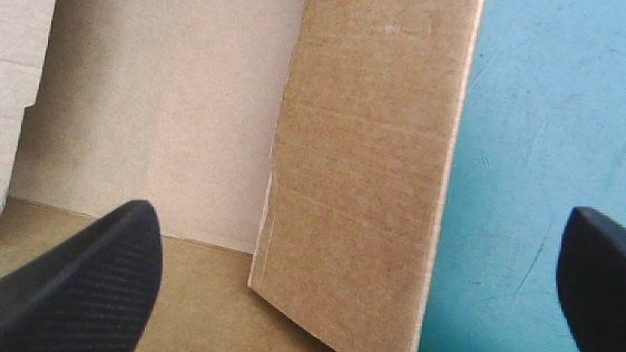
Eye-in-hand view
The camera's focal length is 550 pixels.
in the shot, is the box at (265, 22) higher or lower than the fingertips higher
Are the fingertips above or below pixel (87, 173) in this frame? below
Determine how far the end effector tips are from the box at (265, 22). 20.8 cm
